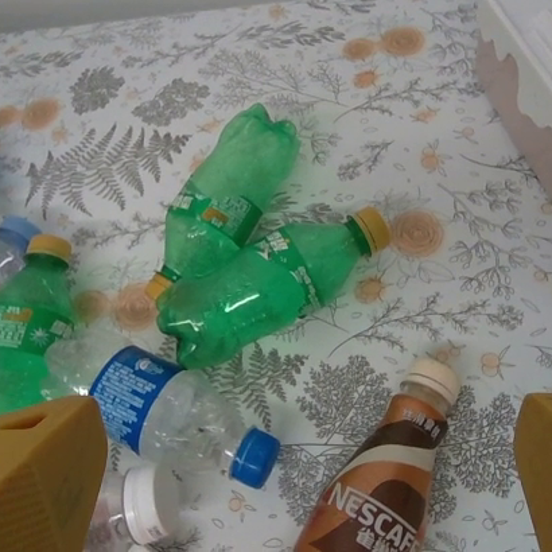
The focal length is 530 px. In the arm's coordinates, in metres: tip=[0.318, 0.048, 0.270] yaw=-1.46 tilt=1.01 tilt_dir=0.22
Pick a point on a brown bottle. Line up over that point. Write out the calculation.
Brown bottle: at (373, 508)
Spot straight below the gripper: (378, 500)
Gap right in the picture ≈ -0.002 m
Gap up in the picture ≈ -0.003 m
Picture right, in the arm's axes = (cos(yaw), sin(yaw)) = (cos(-1.46), sin(-1.46)) = (0.111, -0.994)
Picture up, in the arm's axes = (-sin(yaw), cos(yaw)) = (0.994, 0.111)
Move = gap right × picture right + gap up × picture up = -0.002 × (0.111, -0.994) + (-0.003) × (0.994, 0.111) = (-0.003, 0.002) m
New position = tip + move = (0.318, 0.048) + (-0.003, 0.002) = (0.315, 0.050) m
Length of the move = √((-0.003)² + 0.002²) = 0.004 m
Lined up before moving (within 0.02 m)? 0.004 < 0.02, so yes
